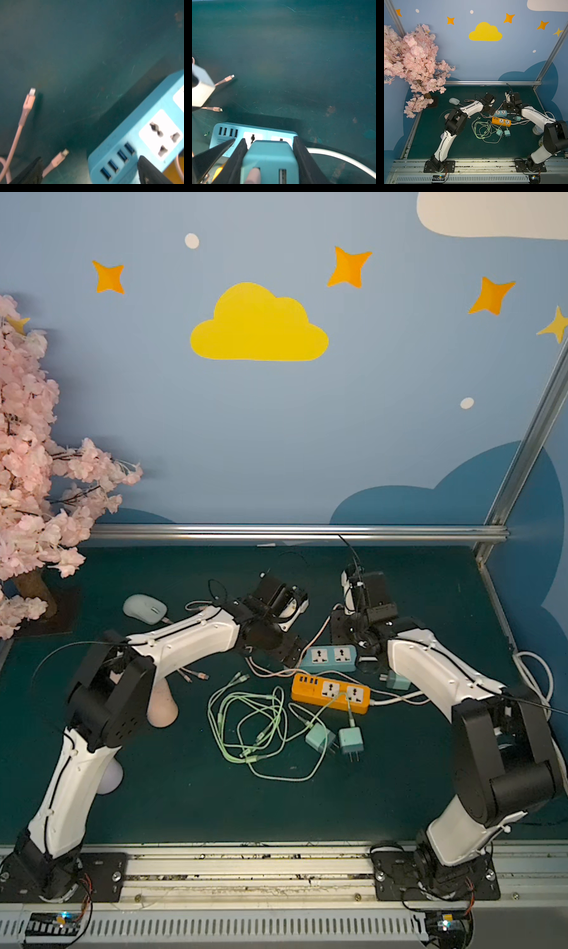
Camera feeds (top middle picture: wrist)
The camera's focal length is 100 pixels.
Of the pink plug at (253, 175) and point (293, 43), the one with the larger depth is point (293, 43).
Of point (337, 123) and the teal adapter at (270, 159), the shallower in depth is the teal adapter at (270, 159).
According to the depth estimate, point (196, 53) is 9.9 inches from the camera.
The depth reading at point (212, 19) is 11.0 inches.
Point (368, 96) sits 9.1 inches from the camera.
